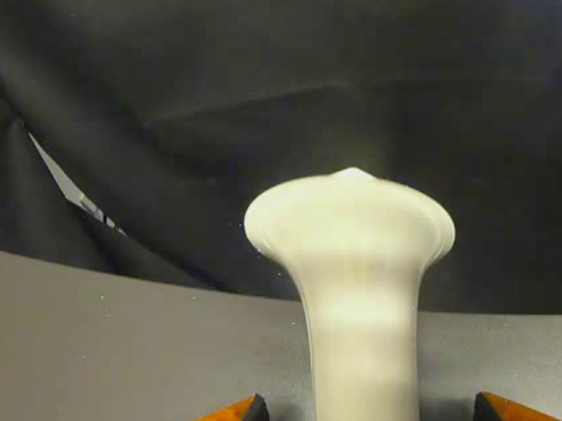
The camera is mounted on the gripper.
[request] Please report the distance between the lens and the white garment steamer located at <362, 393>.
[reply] around 5.3in
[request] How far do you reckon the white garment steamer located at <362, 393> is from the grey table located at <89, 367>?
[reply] around 6.6in
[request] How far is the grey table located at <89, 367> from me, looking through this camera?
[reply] around 8.7in
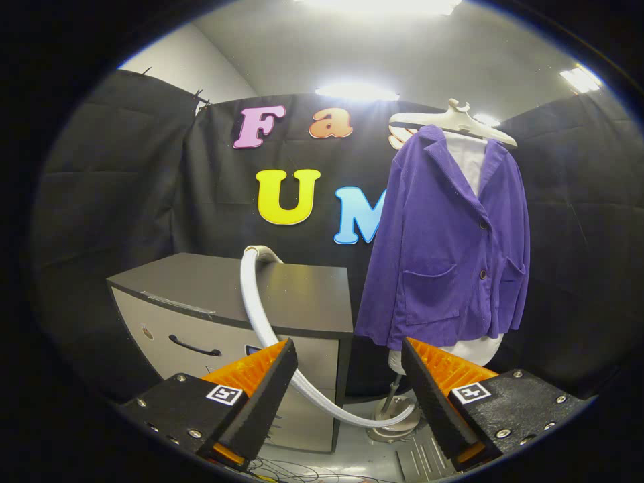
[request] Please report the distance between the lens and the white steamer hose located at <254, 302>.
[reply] around 11.6in
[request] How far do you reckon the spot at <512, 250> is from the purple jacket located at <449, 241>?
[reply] around 7.1in
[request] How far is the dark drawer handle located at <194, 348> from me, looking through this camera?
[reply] around 11.7in
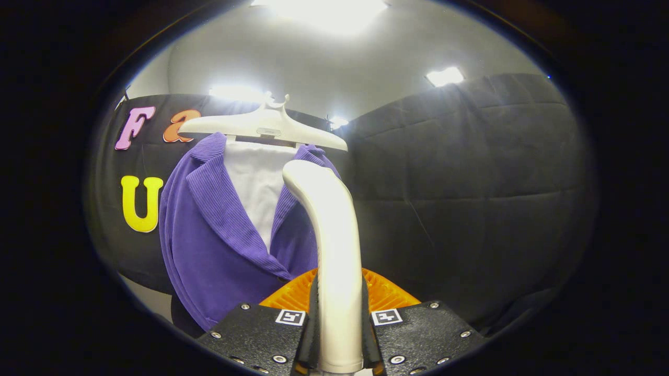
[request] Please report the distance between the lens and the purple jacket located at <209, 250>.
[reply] around 7.2in
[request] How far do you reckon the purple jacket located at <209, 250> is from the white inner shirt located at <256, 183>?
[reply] around 5.8in
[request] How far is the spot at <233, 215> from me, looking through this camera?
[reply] around 8.1in
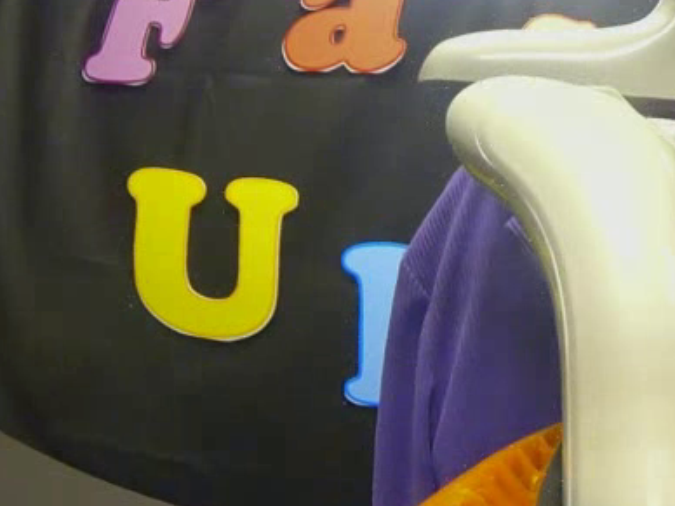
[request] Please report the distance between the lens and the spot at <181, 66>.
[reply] around 39.0in
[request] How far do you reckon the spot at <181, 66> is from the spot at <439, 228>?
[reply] around 32.6in
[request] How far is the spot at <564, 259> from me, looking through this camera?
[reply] around 4.6in
